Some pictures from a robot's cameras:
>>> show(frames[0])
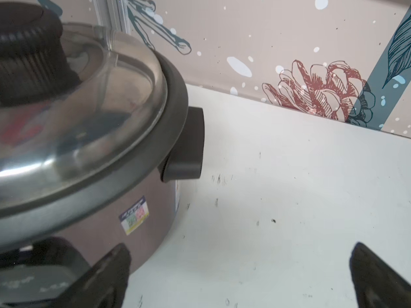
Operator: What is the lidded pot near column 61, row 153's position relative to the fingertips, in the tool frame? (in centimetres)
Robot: Looks like 9.0 centimetres left, 2.6 centimetres up and 3.2 centimetres forward.
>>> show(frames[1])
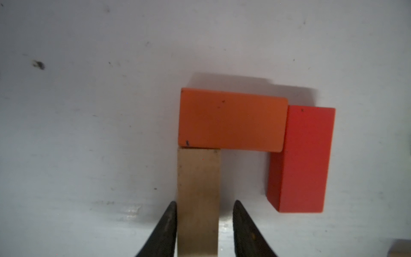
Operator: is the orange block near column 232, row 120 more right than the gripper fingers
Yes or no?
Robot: yes
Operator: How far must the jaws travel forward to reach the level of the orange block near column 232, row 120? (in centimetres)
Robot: It's 0.9 centimetres.
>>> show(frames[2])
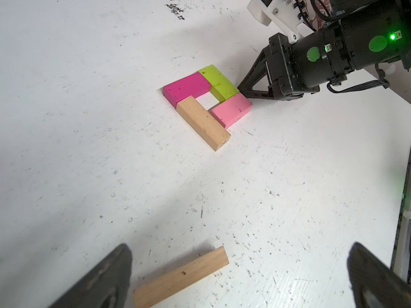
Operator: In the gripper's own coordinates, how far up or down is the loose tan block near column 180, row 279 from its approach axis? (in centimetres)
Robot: Moving 9.0 centimetres down aligns it.
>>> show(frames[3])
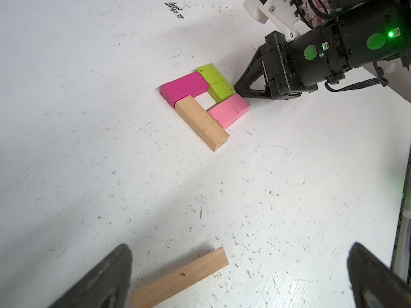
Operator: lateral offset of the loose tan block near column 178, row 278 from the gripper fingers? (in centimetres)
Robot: Roughly 4.7 centimetres left for the loose tan block near column 178, row 278.
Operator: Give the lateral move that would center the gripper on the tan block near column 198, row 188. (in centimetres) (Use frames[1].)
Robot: 0.4 centimetres left, approximately.
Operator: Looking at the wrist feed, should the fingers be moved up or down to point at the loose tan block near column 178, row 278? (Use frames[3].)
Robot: Move the hand down.
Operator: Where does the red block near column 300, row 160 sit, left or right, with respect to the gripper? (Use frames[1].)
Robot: Right.
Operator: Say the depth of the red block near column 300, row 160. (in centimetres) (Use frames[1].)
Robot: Around 8.3 centimetres.
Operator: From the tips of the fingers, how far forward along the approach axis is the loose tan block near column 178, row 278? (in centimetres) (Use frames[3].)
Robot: About 4.2 centimetres, forward only.
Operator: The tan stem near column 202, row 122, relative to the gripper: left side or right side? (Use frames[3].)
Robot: Going by the photo, left.
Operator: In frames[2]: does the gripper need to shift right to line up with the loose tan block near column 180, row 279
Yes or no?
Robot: no
